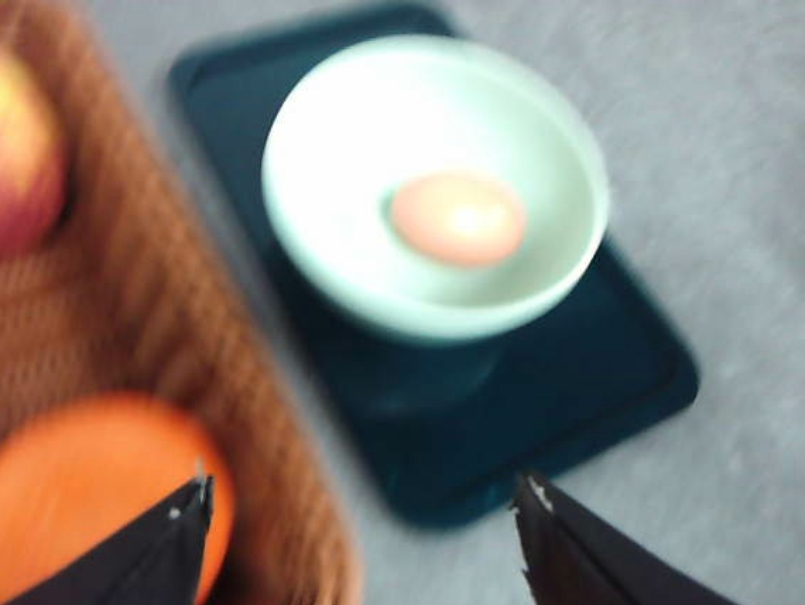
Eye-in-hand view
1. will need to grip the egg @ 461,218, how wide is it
Approx. 6.3 centimetres.
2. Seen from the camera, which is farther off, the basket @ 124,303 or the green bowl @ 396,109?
The green bowl.
